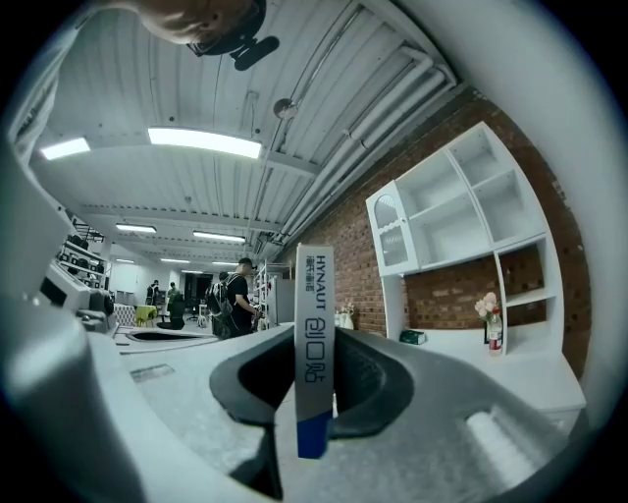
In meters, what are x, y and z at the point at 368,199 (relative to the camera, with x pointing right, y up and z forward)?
(0.462, 0.434, 1.171)

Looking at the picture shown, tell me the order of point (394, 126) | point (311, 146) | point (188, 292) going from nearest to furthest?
point (394, 126) → point (311, 146) → point (188, 292)

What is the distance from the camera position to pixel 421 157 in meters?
1.01

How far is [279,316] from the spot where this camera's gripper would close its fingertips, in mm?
2765

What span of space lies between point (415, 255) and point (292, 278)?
2.92 meters

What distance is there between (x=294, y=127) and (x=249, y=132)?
52.0cm

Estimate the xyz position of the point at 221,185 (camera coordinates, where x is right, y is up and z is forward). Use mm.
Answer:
(-1527, 1100, 2113)

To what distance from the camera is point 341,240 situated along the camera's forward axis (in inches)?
77.64

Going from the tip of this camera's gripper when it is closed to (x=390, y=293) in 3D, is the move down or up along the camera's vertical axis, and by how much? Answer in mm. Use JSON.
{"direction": "down", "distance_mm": 255}

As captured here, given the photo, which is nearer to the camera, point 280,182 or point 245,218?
point 280,182

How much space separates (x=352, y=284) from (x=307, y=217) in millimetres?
1449

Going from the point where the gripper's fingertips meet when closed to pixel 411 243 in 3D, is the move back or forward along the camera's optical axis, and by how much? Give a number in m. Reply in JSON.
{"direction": "forward", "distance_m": 0.712}

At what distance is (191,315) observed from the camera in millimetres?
3980

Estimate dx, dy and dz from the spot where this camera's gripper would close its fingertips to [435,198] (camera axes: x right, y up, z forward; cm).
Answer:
(90.5, 44.2, 77.7)

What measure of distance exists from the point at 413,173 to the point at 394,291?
0.87 meters

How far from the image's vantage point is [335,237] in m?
2.12

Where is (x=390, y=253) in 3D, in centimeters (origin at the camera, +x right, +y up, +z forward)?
(53.1, -1.7, 96.3)

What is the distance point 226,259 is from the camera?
4.56m

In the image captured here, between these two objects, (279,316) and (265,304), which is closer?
(279,316)

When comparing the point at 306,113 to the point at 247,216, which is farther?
the point at 247,216

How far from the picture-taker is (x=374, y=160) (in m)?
1.50

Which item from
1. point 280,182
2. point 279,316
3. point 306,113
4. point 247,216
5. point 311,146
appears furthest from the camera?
point 247,216

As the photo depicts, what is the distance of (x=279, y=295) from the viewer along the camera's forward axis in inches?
104.90

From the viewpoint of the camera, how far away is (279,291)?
268.6 cm

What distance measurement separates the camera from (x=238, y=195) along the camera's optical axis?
7.964 feet

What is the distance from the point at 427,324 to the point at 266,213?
319.7 cm

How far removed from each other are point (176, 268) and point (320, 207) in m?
5.18
